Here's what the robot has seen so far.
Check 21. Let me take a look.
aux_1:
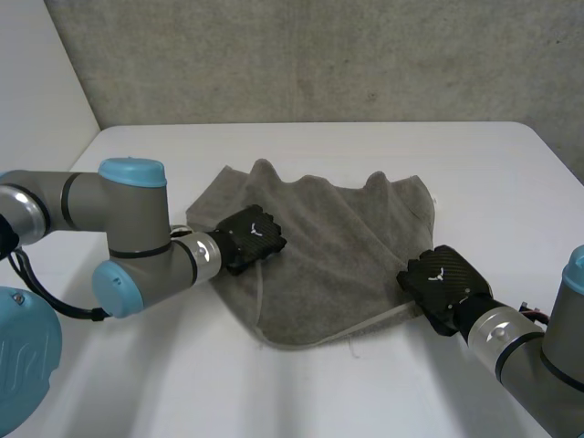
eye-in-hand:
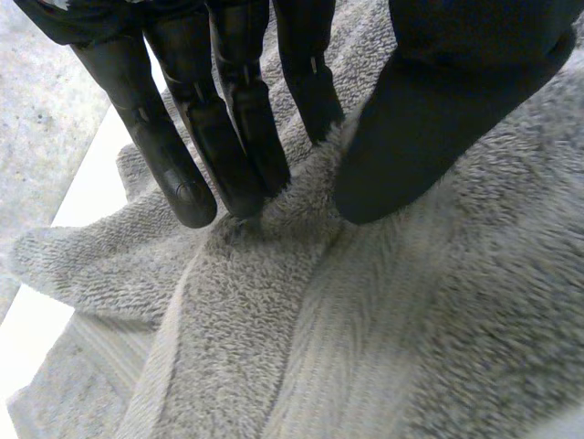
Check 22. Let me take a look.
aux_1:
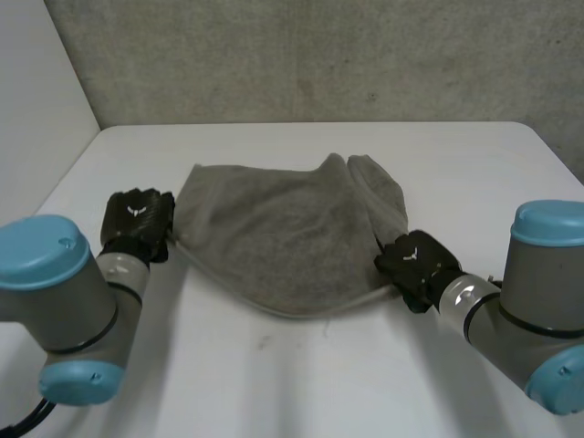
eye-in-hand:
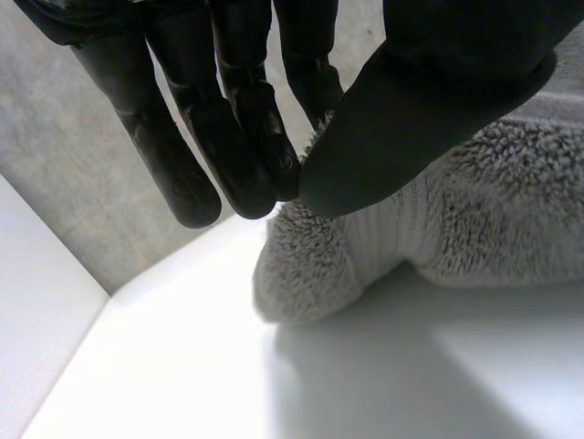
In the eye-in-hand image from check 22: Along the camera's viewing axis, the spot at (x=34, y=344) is 449 mm out.
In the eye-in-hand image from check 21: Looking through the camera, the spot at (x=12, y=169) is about 499 mm away.
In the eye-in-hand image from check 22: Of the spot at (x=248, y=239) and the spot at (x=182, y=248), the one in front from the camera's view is the spot at (x=248, y=239).
